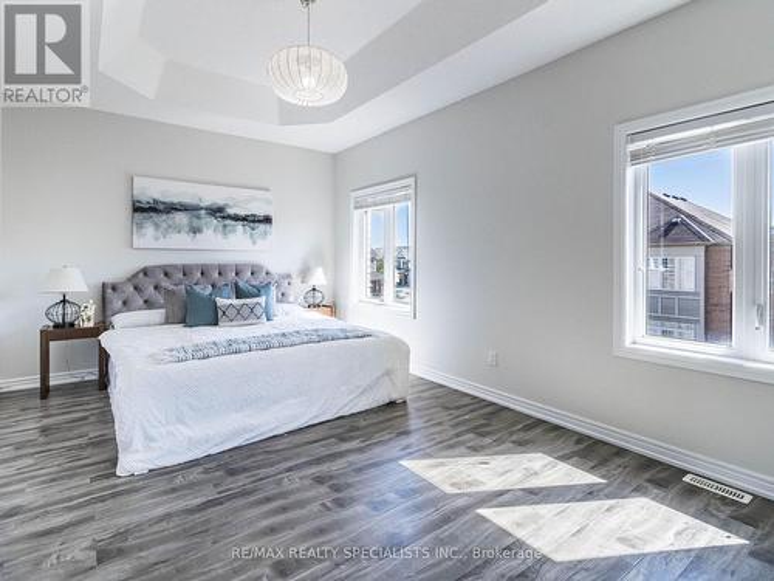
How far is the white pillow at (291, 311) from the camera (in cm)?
479.9
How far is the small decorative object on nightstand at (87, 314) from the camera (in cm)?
398.8
